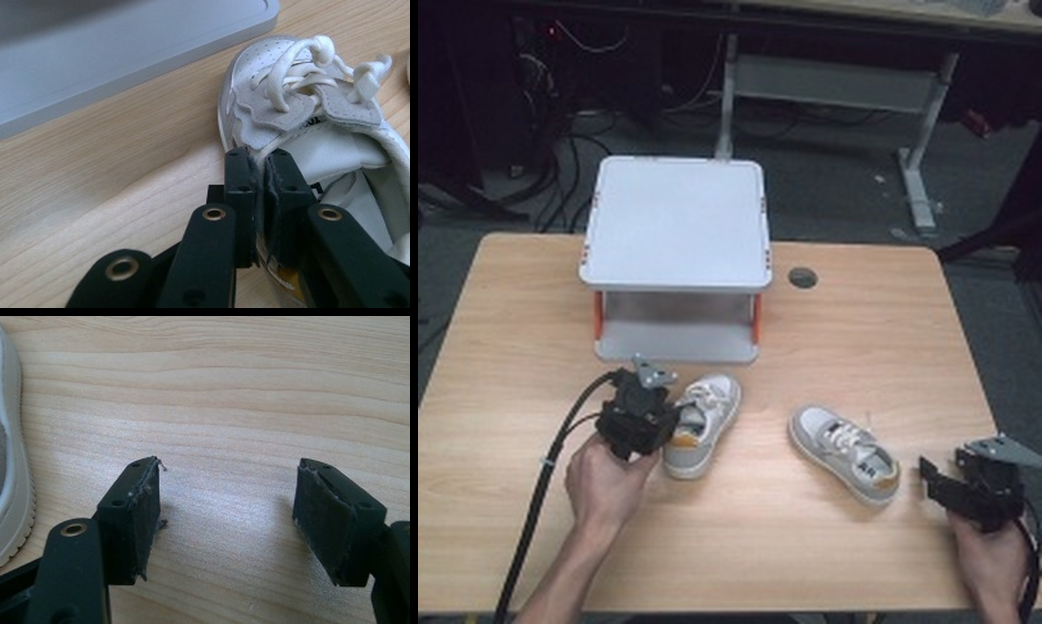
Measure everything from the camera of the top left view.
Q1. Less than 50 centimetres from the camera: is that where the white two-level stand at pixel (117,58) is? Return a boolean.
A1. True

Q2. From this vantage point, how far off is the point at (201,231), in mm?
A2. 66

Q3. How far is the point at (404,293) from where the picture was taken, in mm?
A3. 45

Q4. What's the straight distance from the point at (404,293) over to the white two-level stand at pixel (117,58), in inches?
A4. 8.2

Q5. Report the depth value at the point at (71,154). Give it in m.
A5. 0.183

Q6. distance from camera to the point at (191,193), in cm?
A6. 17.0

